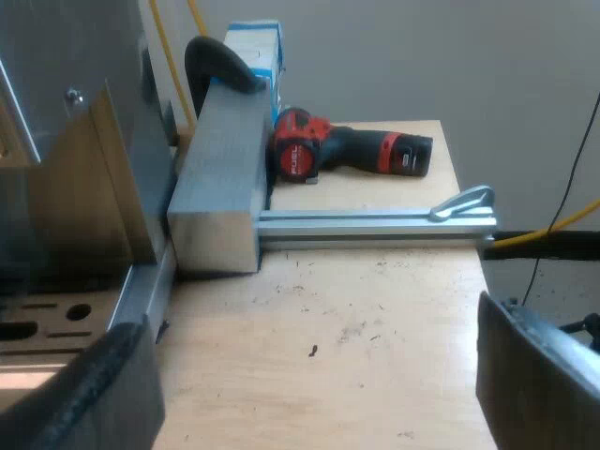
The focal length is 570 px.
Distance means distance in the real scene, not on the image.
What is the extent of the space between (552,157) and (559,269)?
387 mm

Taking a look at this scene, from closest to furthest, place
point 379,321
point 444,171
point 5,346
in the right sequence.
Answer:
point 5,346
point 379,321
point 444,171

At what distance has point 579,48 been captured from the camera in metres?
1.244

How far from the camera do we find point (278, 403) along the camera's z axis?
17.97 inches

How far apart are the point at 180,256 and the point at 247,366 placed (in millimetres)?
134

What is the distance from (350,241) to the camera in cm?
59.1

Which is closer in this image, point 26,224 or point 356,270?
point 26,224

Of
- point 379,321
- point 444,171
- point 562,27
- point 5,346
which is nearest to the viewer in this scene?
point 5,346

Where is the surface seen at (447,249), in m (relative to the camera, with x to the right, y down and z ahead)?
(0.143, 0.015, 0.591)

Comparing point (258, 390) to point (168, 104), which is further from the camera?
point (168, 104)

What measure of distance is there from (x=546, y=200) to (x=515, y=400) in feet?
5.050

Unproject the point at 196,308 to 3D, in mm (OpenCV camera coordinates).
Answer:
(-106, 70, 540)

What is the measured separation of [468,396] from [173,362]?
0.245 m

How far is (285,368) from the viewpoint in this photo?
0.483m

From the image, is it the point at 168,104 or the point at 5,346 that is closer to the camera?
the point at 5,346

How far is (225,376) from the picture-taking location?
0.479m

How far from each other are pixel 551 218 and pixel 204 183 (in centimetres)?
123.0

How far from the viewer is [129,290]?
1.592ft

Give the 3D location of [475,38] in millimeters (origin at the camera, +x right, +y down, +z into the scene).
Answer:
(357, -419, 1233)

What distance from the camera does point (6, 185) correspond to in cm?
46.3

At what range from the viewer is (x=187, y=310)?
0.539 metres

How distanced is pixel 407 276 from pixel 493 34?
0.860m

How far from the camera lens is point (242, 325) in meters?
0.522
